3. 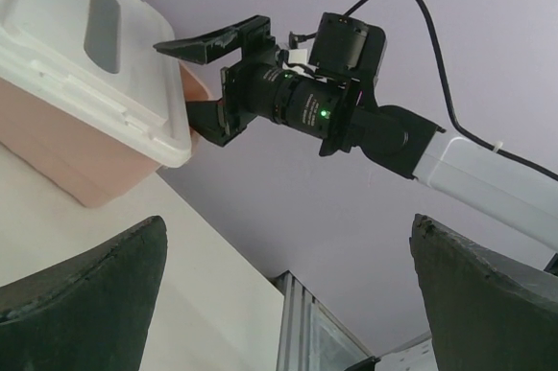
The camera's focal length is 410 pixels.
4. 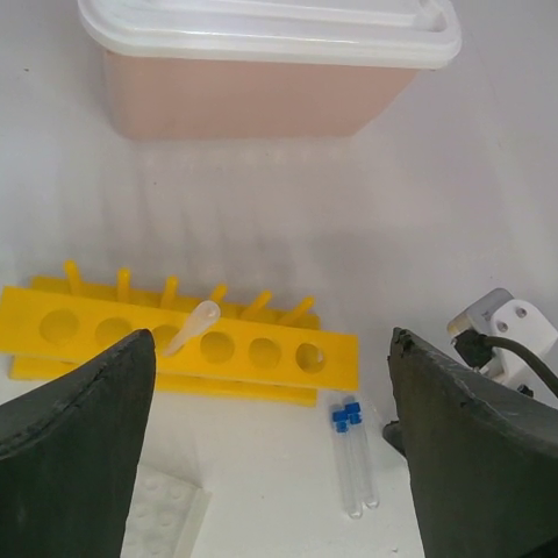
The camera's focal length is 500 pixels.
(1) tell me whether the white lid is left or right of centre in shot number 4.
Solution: right
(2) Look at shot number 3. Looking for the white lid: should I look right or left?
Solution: left
